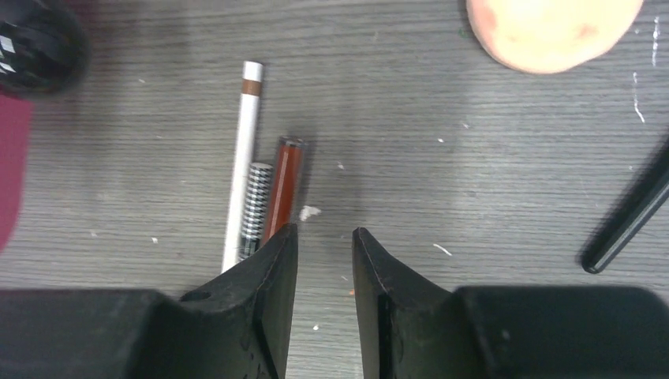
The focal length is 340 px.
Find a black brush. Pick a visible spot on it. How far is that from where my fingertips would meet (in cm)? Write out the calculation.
Where the fingertips would meet: at (323, 235), depth ≈ 14.9 cm
Black brush: at (631, 225), depth ≈ 14.5 cm
Ahead = object depth - fingertip depth = 14.5 - 14.9 = -0.4 cm
Right of the fingertips ≈ 13.2 cm
Down from the fingertips ≈ -0.4 cm
Distance = √(ahead² + right² + down²) = √((-0.4)² + 13.2² + (-0.4)²) = 13.2 cm
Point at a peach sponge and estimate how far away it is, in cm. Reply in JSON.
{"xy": [552, 27], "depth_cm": 12.3}
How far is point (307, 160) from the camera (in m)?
0.156
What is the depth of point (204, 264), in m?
0.176
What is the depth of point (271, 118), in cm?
15.3
